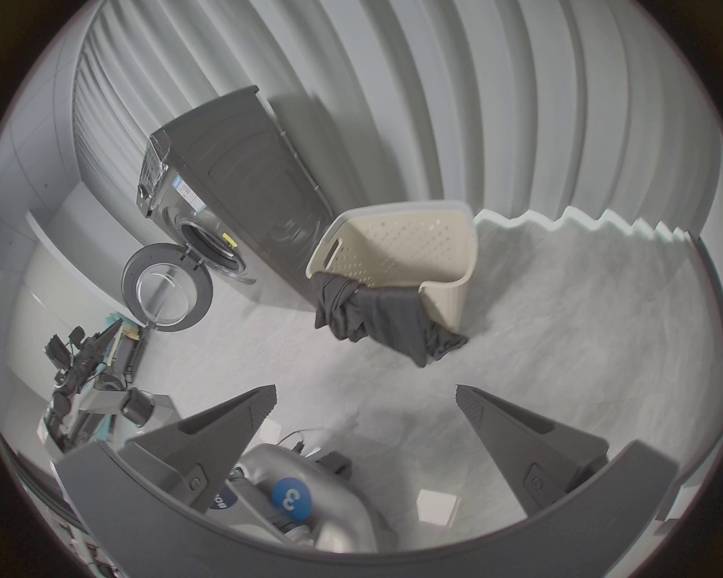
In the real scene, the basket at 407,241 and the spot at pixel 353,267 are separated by 19.9 centimeters, point to point.
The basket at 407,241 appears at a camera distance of 58.4 centimeters.
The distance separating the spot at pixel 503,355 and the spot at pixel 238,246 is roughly 86.4 centimeters.
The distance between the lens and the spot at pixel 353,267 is 65.6 centimeters.
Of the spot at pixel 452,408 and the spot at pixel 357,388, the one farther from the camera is the spot at pixel 357,388.
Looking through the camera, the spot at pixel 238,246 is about 52.7 centimeters away.
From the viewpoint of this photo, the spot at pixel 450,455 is 39.4 centimeters away.
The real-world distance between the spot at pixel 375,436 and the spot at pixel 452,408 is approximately 24.2 centimeters.
